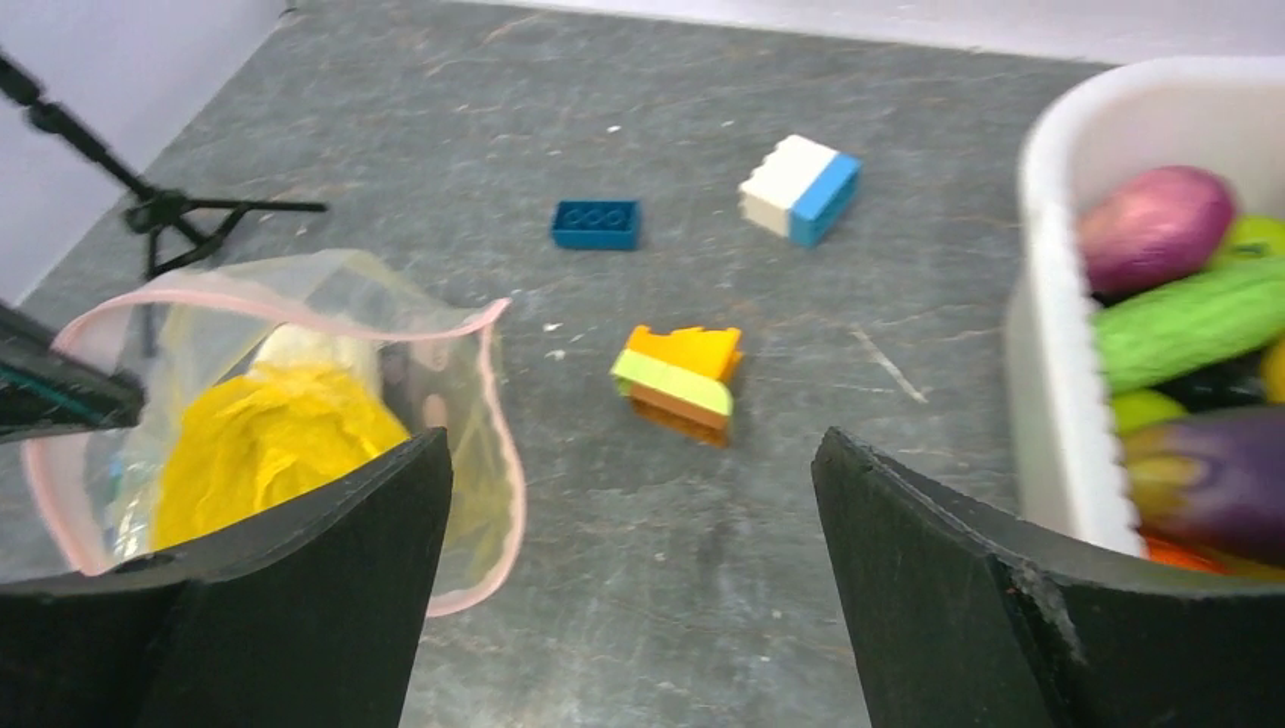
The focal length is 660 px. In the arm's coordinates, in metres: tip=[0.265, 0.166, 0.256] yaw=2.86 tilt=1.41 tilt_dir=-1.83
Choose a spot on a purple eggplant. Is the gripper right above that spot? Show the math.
Purple eggplant: pixel (1206, 458)
Going straight down, the gripper lands at: (713, 617)
Error right in the image ≈ 0.201 m
Error up in the image ≈ 0.034 m
Image right, in the arm's axes = (cos(yaw), sin(yaw)) = (cos(2.86), sin(2.86)) = (-0.961, 0.278)
Image up, in the arm's axes = (-sin(yaw), cos(yaw)) = (-0.278, -0.961)
Move = error right * image right + error up * image up = 0.201 * (-0.961, 0.278) + 0.034 * (-0.278, -0.961) = (-0.203, 0.023) m
New position = tip + move = (0.265, 0.166) + (-0.203, 0.023) = (0.062, 0.189) m
Distance to move = sqrt((-0.203)^2 + 0.023^2) = 0.204 m
Lined up (within 0.02 m)? 0.204 >= 0.02, so no
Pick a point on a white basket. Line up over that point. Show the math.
White basket: pixel (1175, 109)
Going straight down, the gripper lands at: (713, 617)
Error right in the image ≈ 0.247 m
Error up in the image ≈ 0.208 m
Image right, in the arm's axes = (cos(yaw), sin(yaw)) = (cos(2.86), sin(2.86)) = (-0.961, 0.278)
Image up, in the arm's axes = (-sin(yaw), cos(yaw)) = (-0.278, -0.961)
Move = error right * image right + error up * image up = 0.247 * (-0.961, 0.278) + 0.208 * (-0.278, -0.961) = (-0.295, -0.131) m
New position = tip + move = (0.265, 0.166) + (-0.295, -0.131) = (-0.030, 0.035) m
Distance to move = sqrt((-0.295)^2 + (-0.131)^2) = 0.323 m
Lined up before the move (within 0.02 m)? 0.323 >= 0.02, so no
